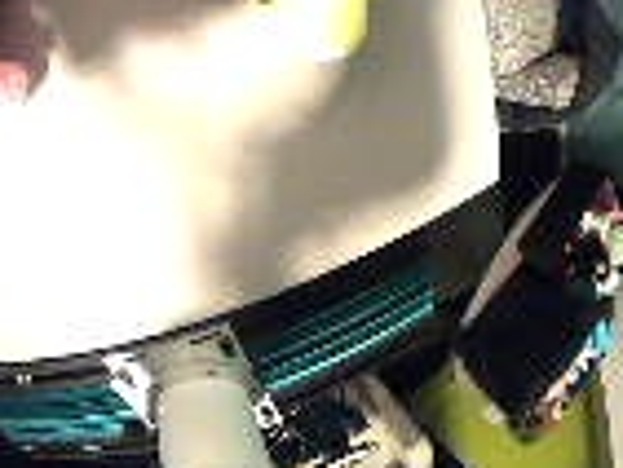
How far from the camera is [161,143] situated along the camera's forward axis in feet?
0.656

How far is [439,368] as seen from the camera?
182.4cm

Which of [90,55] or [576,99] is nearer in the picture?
[90,55]

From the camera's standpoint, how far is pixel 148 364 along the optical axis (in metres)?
0.317

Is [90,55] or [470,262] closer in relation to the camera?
[90,55]

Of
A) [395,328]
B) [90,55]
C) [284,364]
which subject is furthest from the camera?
[395,328]

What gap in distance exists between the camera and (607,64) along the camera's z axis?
576 mm

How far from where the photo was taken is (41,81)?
154mm

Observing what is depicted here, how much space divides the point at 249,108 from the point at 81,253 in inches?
6.31

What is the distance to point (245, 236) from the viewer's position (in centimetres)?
25.4

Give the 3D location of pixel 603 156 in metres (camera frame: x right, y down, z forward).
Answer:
(1.594, -0.260, 1.414)

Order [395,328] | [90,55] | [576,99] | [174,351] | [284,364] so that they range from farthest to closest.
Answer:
[576,99] > [395,328] > [284,364] > [174,351] > [90,55]

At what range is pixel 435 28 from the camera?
233mm

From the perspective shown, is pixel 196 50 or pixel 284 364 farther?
pixel 284 364

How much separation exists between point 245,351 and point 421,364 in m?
1.661

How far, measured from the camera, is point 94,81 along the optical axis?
0.166m

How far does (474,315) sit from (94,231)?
101.3cm

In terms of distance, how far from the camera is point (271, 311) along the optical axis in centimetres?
34.8

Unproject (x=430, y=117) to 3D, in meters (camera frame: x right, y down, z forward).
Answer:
(0.108, -0.098, 0.271)

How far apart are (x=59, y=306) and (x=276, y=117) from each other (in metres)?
0.223

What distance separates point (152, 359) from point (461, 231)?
1449mm

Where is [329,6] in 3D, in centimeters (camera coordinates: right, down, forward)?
(1.0, -12.9, 15.9)

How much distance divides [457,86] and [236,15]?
0.694 feet
